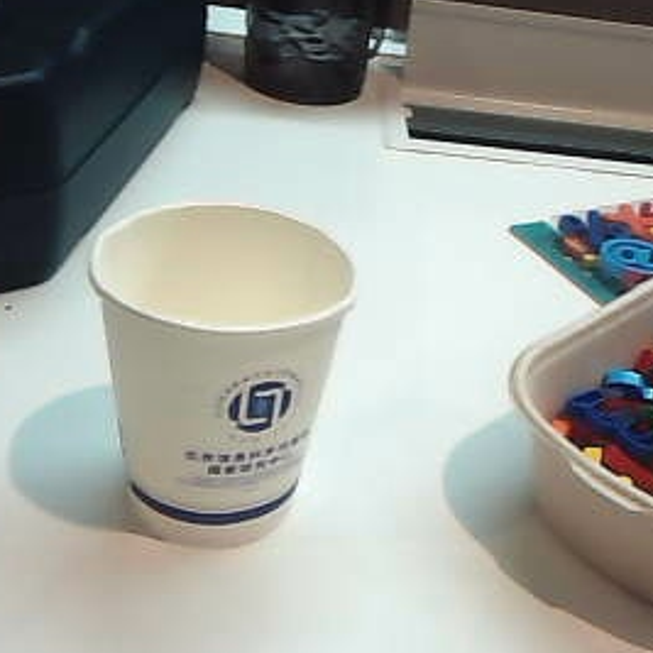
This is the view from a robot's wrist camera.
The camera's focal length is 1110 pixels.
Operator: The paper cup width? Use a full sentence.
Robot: Measured across, the paper cup comes to 0.06 m.
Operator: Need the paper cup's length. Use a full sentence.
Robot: Physically, the paper cup is about 0.10 m in length.
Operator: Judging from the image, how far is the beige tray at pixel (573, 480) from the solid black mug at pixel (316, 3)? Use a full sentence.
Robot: From the beige tray to the solid black mug it is 0.38 m.
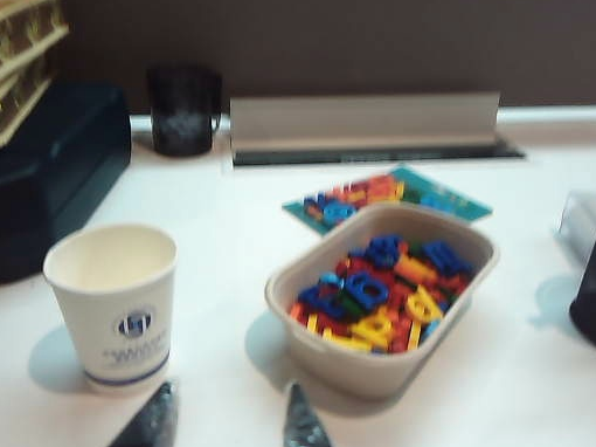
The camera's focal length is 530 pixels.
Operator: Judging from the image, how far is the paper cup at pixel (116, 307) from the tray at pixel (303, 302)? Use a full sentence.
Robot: From the paper cup to the tray it is 0.13 m.
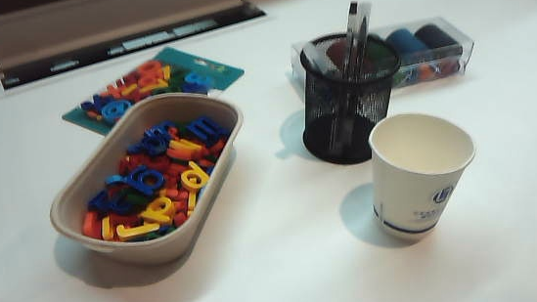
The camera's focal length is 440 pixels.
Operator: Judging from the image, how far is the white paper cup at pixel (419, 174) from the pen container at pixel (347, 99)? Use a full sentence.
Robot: From the white paper cup to the pen container it is 0.11 m.
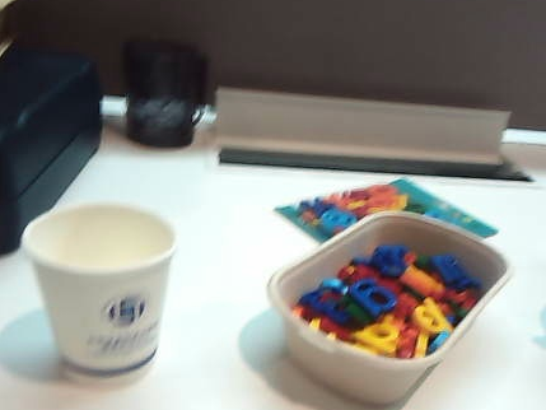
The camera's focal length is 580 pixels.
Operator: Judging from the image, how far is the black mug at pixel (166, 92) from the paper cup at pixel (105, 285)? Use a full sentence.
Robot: From the black mug to the paper cup it is 0.38 m.
